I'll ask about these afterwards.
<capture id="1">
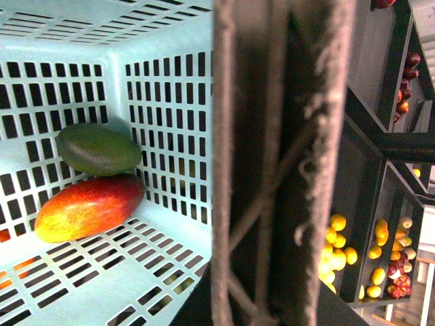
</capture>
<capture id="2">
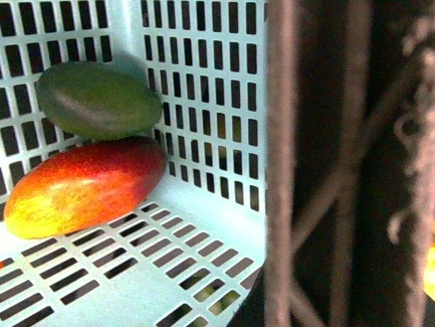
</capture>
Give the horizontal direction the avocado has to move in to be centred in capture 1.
right
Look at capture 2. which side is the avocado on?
left
